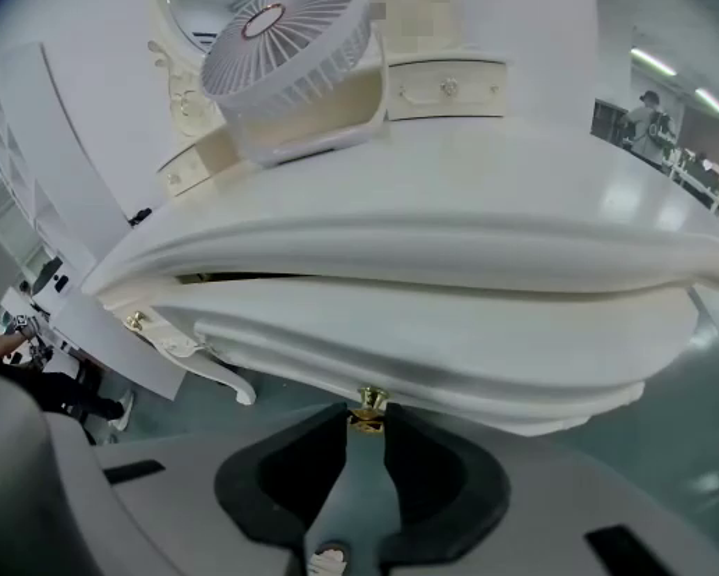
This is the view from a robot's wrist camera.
Along the camera's viewing axis, the spot at pixel (213, 338) is 0.128 meters out.
The spot at pixel (428, 297) lies at roughly 0.085 meters from the camera.
The camera is separated from the spot at pixel (506, 187) by 0.067 meters.
